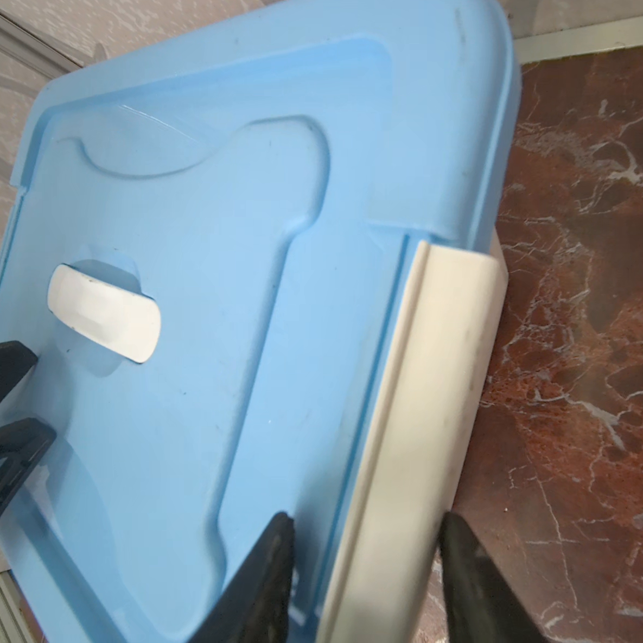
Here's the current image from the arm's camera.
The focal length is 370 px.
Looking down the gripper's axis, the fingertips are behind the white side latch at (435, 387) by 0.8 cm.
Getting the TCP in line with the white side latch at (435, 387) takes 1.8 cm to the right and 3.6 cm up.
